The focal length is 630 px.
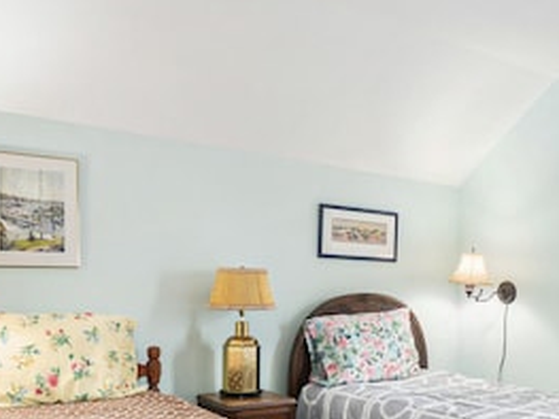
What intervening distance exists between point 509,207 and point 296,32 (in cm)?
189

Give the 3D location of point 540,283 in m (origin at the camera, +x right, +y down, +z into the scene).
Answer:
(1.69, 0.47, 3.83)

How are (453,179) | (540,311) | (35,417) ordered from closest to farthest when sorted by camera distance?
(35,417), (540,311), (453,179)

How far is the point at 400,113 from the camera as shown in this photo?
392 centimetres

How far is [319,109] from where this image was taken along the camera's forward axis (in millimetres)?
3720

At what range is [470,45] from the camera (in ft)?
11.8

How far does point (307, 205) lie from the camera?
3.93 metres

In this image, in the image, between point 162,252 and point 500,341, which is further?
point 500,341

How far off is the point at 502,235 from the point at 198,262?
81.6 inches

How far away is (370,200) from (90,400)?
220cm

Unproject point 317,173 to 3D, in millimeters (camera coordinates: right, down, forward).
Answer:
(262, -209, 3996)

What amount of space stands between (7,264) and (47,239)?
0.20 m

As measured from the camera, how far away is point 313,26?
331cm

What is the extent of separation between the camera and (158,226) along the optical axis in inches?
135

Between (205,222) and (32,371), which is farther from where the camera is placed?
(205,222)

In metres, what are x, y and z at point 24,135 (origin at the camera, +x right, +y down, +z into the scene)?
(-1.12, -0.31, 3.16)

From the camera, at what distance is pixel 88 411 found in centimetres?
250

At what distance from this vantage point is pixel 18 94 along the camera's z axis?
3.10 metres

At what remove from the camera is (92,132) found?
333 centimetres

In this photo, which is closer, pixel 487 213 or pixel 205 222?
pixel 205 222

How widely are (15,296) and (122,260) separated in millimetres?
498

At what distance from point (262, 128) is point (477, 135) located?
5.01ft

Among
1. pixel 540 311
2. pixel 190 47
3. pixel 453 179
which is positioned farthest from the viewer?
pixel 453 179
